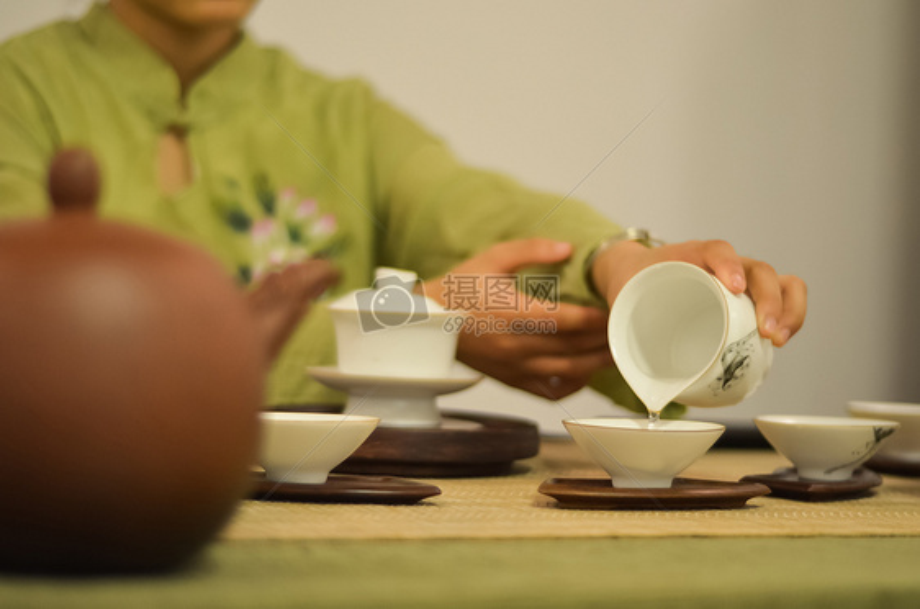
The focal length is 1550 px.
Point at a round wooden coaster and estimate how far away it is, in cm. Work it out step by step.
Pixel: (650, 495)
Edges: (539, 490), (766, 493)
Apparent size = sqrt((766 - 539)^2 + (493 - 490)^2) = 227 px
Physical size ≈ 10.8 cm
Depth = focal length * physical size / apparent size = 1550 * 10.8 / 227 = 73.7 cm
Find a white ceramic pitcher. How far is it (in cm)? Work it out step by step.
Pixel: (686, 338)
Edges: (616, 300), (762, 380)
Apparent size = sqrt((762 - 616)^2 + (380 - 300)^2) = 166 px
Physical size ≈ 9.0 cm
Depth = focal length * physical size / apparent size = 1550 * 9.0 / 166 = 84.0 cm
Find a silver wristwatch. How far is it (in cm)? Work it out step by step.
Pixel: (613, 243)
Edges: (585, 274), (645, 230)
Apparent size = sqrt((645 - 585)^2 + (274 - 230)^2) = 74 px
Physical size ≈ 4.8 cm
Depth = focal length * physical size / apparent size = 1550 * 4.8 / 74 = 100.5 cm
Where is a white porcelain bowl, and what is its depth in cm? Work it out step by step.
Pixel: (644, 447)
Edges: (575, 441), (709, 447)
Apparent size = sqrt((709 - 575)^2 + (447 - 441)^2) = 134 px
Physical size ≈ 6.5 cm
Depth = focal length * physical size / apparent size = 1550 * 6.5 / 134 = 75.2 cm
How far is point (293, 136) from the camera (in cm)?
133.9
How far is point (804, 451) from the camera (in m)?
0.815
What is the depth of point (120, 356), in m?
0.531
